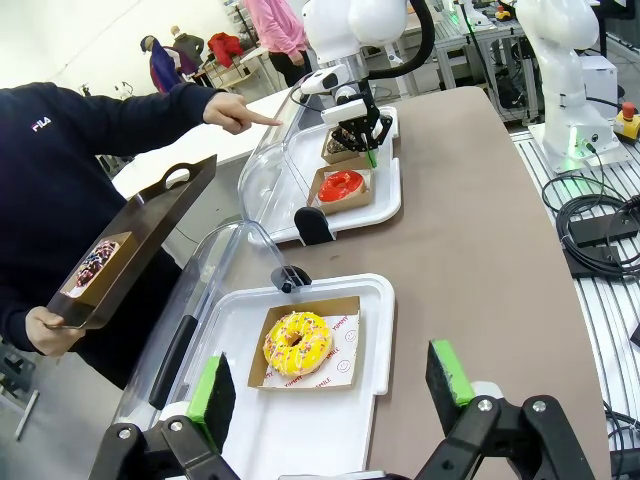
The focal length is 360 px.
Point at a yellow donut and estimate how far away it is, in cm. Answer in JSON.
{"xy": [298, 340], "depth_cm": 47.6}
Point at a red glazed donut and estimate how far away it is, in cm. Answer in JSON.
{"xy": [341, 184], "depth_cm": 68.5}
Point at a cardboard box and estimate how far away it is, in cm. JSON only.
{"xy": [341, 365], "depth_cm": 43.7}
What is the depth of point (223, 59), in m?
3.378
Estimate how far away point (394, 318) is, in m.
0.471
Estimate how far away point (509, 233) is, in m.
0.490
